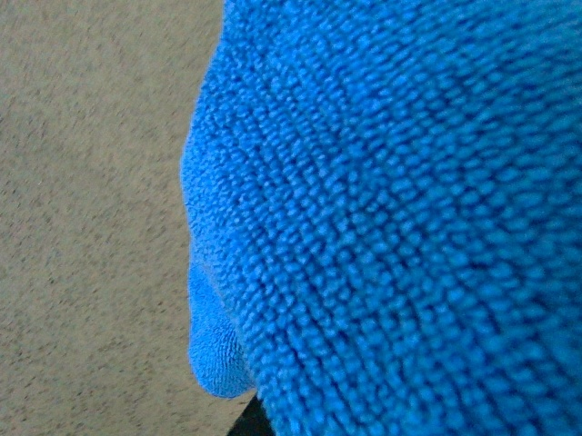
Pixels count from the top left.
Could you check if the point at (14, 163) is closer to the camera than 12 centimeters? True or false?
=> False
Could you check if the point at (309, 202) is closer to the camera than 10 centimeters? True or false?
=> True
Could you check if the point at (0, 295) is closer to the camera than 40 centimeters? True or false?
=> True
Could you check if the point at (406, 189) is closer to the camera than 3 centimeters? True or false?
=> False
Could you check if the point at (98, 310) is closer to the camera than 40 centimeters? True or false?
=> True
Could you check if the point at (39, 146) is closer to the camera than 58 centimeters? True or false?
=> True
